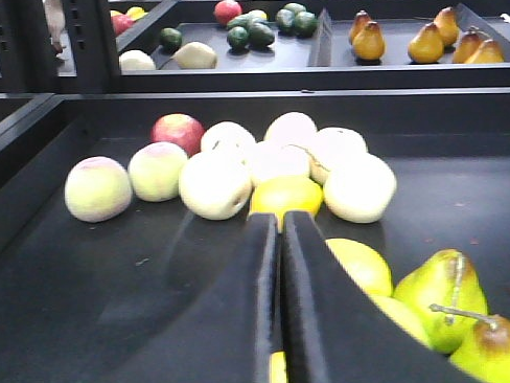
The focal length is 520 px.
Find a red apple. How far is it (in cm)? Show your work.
Location: (228, 8)
Edge pixels: (215, 18), (238, 2)
Apparent size = sqrt((238 - 215)^2 + (18 - 2)^2) = 28 px
Actual size: about 8.3 cm
Distance = focal length * actual size / apparent size = 520 * 8.3 / 28 = 154.1 cm
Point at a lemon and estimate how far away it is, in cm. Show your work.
Location: (365, 265)
Edge pixels: (338, 239), (391, 292)
Apparent size = sqrt((391 - 338)^2 + (292 - 239)^2) = 75 px
Actual size: about 6.7 cm
Distance = focal length * actual size / apparent size = 520 * 6.7 / 75 = 46.5 cm
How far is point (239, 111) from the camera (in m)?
0.84
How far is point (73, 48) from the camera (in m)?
0.84
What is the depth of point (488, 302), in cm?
49.0
